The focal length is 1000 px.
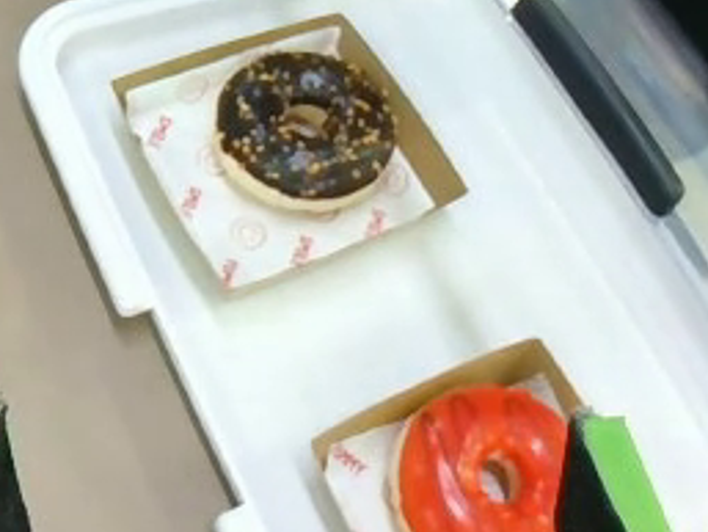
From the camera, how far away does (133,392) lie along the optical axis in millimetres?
446

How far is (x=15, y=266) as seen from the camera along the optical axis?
457mm

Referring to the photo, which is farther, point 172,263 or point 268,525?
point 172,263

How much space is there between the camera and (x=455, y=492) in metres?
0.427

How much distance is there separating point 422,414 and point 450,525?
0.169 feet

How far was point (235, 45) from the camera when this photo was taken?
0.515 meters

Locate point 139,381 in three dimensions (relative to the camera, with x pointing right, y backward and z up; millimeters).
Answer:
(-98, -449, -54)

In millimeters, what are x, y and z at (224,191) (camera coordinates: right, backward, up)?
(-65, -499, 37)

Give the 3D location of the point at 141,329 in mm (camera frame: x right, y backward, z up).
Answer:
(-99, -462, -31)

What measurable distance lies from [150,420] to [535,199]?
0.247m

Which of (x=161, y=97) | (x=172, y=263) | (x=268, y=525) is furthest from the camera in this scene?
(x=161, y=97)

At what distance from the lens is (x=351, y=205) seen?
19.63 inches

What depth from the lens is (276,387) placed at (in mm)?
462

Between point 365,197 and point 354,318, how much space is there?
0.061 meters

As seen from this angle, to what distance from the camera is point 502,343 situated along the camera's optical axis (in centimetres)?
50.6

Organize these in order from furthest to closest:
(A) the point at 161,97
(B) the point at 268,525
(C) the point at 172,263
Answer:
1. (A) the point at 161,97
2. (C) the point at 172,263
3. (B) the point at 268,525

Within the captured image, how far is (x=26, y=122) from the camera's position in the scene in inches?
19.37

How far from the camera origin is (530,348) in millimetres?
471

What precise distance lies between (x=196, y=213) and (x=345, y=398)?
117mm

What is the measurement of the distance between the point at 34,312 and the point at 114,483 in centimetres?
8.9

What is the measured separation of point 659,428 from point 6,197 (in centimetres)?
35.6

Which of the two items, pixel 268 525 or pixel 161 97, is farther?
pixel 161 97
